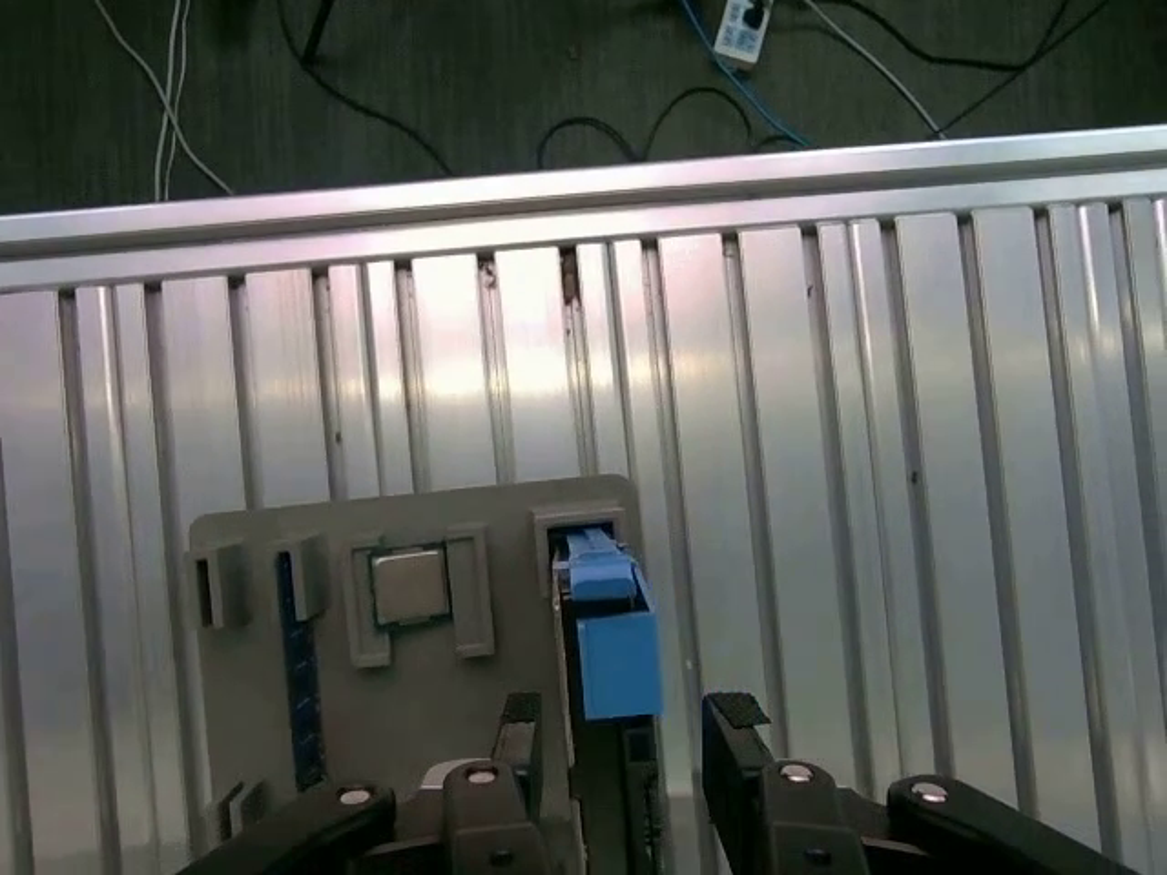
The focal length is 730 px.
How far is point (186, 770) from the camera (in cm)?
33.7
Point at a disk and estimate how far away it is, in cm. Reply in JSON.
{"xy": [611, 638], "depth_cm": 18.7}
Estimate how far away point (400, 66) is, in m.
1.184
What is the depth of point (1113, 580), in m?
0.357
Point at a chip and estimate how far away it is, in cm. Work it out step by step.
Location: (411, 587)
Edge pixels: (406, 549), (414, 623)
Apparent span = √((414 - 406)² + (623 - 549)²) = 74 px
True span ≈ 3.4 cm
Distance from the camera = focal length · true span / apparent span = 730 · 3.4 / 74 = 33.5 cm
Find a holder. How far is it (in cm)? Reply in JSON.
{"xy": [247, 713], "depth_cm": 33.0}
